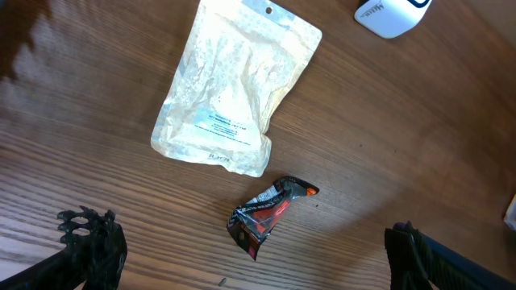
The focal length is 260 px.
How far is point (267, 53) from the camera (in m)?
0.33
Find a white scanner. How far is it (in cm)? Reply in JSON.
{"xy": [389, 16], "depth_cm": 38.8}
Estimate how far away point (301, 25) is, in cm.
33.8
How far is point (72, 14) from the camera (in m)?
0.28
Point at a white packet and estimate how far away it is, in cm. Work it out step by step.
Pixel: (251, 43)
Endpoints: (179, 64), (280, 101)
Size in the image = √((280 − 179)² + (101 − 64)²) = 108 px
True size ≈ 13.4 cm
Distance = focal length × true size ÷ size in the image = 260 × 13.4 ÷ 108 = 32.3 cm
